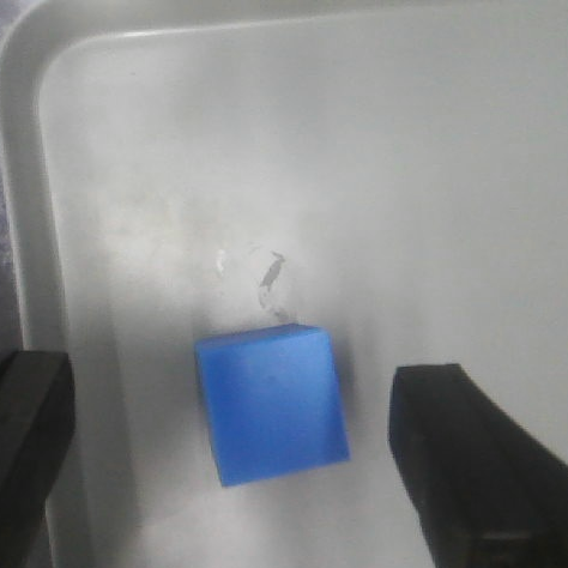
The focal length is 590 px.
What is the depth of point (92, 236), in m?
0.189
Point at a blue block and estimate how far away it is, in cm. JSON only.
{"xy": [269, 380], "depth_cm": 16.0}
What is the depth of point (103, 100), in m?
0.193
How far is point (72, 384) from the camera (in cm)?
12.3
